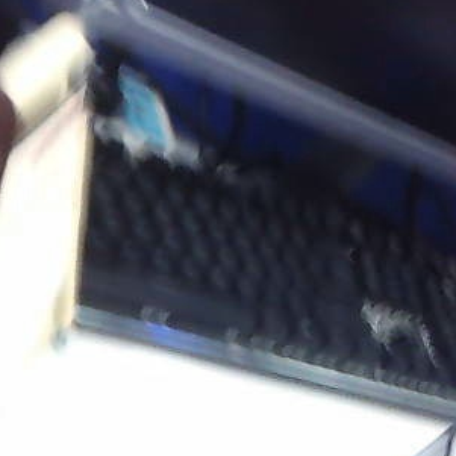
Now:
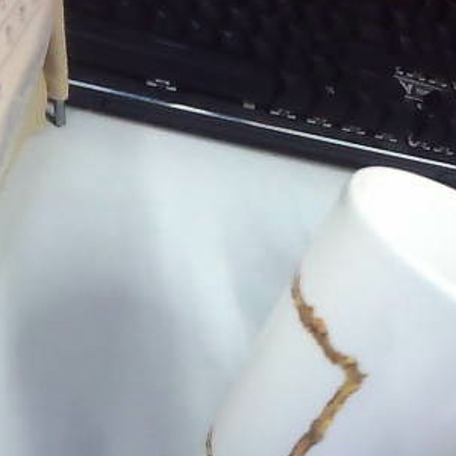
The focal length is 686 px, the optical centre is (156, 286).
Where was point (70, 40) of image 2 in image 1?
[80, 276]
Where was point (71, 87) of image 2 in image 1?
[75, 312]
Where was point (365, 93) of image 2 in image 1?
[336, 327]
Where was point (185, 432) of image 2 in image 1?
out of view
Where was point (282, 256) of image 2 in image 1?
out of view
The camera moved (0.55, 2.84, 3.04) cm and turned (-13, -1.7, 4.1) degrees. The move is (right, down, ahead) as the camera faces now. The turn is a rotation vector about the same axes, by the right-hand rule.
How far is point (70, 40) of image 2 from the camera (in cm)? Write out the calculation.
In image 1: (80, 276)
Lens distortion: small
With the camera's turn undone = (80, 276) rotated by (13, 1.7, -4.1) degrees = (93, 122)
Parallax in y = 122 − 40 = 82 px
Pixels from centre = 122 − 286 = -164 px
Depth = (focal length × move down − pixels from centre × move ahead) / parallax = (686 × 2.84 − (-164) × 3.04) / 82 = (1948.24 − (-498.56)) / 82 = 2446.8 / 82 = 29.8 cm
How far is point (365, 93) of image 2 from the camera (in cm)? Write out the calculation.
In image 1: (336, 327)
Lens distortion: small
With the camera's turn undone = (336, 327) rotated by (13, 1.7, -4.1) degrees = (358, 156)
Parallax in y = 156 − 93 = 63 px
Pixels from centre = 156 − 286 = -130 px
Depth = (focal length × move down − pixels from centre × move ahead) / parallax = (686 × 2.84 − (-130) × 3.04) / 63 = (1948.24 − (-395.2)) / 63 = 2343.44 / 63 = 37.2 cm
